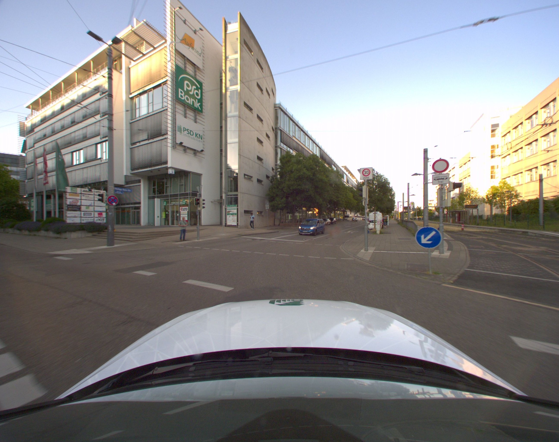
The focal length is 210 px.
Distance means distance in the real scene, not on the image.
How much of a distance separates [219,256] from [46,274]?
5.30m

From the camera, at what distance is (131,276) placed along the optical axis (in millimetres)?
5984

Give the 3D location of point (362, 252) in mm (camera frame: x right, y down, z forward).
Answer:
(3863, 1588, 10196)

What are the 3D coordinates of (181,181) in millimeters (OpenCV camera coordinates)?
(-12591, -4636, 25799)

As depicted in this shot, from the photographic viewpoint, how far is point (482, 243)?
13.2 m

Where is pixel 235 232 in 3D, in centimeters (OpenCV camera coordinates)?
(-481, 126, 2082)

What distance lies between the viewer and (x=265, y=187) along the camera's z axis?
100 ft

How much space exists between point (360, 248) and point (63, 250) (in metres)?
16.5

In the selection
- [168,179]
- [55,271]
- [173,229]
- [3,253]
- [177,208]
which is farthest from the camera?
[177,208]

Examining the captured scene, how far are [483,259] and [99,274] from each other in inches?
518

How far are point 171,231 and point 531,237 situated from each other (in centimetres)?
3065

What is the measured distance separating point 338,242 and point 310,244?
108 inches

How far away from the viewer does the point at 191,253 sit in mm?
10276

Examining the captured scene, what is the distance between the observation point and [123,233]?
55.8ft

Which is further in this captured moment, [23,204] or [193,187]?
[23,204]

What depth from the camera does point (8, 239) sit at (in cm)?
1688

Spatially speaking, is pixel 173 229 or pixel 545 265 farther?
pixel 173 229

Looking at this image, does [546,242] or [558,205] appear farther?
[558,205]

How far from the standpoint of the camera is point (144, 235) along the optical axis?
15952 millimetres

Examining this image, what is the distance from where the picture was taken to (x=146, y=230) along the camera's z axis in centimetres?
1859

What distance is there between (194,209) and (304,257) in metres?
27.4

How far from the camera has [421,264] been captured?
7161 millimetres

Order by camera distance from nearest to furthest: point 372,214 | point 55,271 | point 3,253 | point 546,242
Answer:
point 55,271
point 3,253
point 546,242
point 372,214
